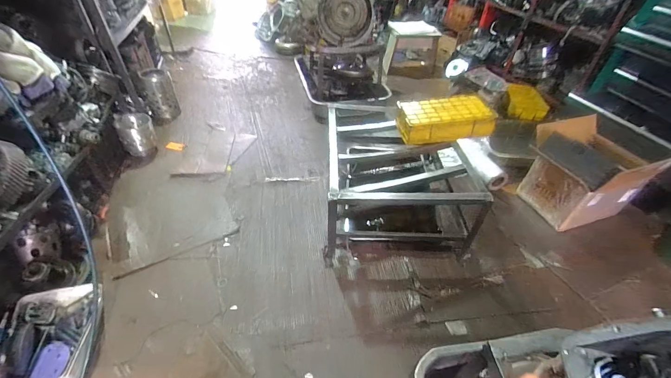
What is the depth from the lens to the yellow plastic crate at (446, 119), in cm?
123.0
